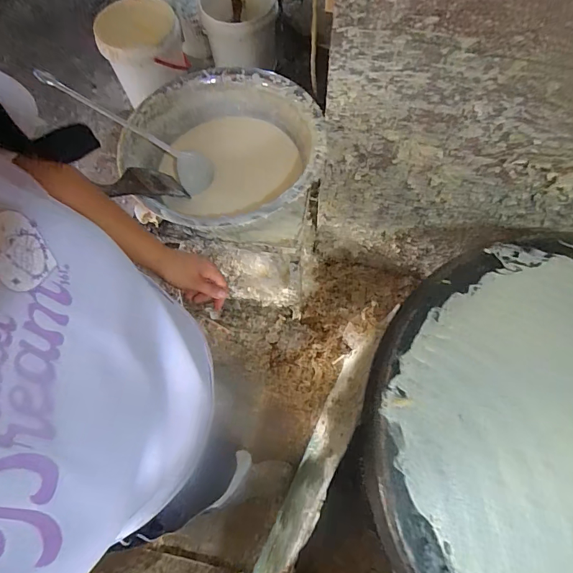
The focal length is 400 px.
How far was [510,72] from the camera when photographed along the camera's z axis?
63.9cm

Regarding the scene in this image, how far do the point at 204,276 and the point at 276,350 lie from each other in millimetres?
763

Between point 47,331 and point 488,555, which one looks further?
point 488,555

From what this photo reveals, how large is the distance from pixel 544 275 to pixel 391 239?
55.4 centimetres

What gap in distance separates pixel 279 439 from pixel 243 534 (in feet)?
0.887

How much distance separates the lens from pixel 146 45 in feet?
4.505

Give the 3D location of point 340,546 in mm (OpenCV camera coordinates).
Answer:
(118, 565, 878)

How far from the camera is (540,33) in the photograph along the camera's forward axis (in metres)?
0.580

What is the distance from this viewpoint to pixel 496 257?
62.0cm

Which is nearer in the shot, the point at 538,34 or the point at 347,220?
the point at 538,34

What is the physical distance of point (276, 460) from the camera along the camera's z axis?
118.3cm

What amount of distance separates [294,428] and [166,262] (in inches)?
32.80

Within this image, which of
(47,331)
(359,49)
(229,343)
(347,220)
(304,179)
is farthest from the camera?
(229,343)

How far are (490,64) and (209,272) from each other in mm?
549

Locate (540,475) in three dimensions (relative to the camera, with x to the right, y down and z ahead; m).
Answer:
(0.313, 0.234, 0.498)

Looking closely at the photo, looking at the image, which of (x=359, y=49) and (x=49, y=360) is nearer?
(x=49, y=360)

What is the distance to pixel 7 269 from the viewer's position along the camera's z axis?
0.678 ft

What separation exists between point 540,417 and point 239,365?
921mm

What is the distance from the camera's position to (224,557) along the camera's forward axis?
1.103 metres

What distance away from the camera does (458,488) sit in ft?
1.633

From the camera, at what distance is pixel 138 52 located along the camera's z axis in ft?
4.412

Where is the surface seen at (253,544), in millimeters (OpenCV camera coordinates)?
(-91, 721, 1127)

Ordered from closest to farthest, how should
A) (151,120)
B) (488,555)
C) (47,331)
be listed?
(47,331), (488,555), (151,120)
